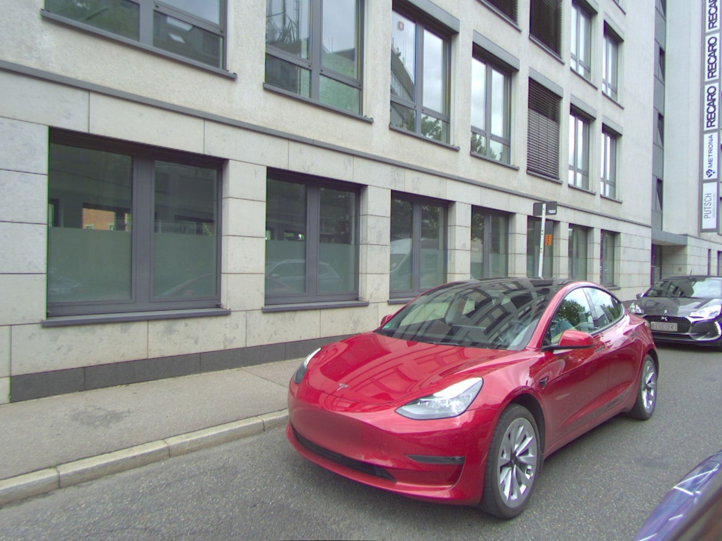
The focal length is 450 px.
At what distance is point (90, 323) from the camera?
15.7 ft

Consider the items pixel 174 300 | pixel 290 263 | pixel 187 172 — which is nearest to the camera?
pixel 174 300

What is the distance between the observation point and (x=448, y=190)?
31.1 ft

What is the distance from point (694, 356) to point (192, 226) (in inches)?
346

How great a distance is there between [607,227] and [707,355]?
29.3ft

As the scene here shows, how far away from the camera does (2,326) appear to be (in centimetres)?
421

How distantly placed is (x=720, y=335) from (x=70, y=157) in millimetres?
11824

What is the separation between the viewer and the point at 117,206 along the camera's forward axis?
1126cm

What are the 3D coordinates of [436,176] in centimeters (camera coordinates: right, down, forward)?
(151, -184, 918)

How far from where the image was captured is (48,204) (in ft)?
15.1

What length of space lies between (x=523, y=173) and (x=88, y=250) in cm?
1026

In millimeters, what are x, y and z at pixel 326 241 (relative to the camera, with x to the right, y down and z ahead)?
(-576, -466, 7483)

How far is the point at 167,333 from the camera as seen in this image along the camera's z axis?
539 cm

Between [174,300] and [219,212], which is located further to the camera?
[219,212]

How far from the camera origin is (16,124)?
4.26 metres

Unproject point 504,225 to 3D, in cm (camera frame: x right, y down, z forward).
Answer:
(371, -115, 1197)

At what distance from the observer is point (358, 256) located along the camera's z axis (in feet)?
26.1

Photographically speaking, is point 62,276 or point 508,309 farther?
point 508,309

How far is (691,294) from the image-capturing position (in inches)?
390

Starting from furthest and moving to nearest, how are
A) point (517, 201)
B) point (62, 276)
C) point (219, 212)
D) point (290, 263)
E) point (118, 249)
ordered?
point (517, 201)
point (290, 263)
point (219, 212)
point (118, 249)
point (62, 276)

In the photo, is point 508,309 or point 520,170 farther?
point 520,170

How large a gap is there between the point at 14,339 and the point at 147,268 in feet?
5.09

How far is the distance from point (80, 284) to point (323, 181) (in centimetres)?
388
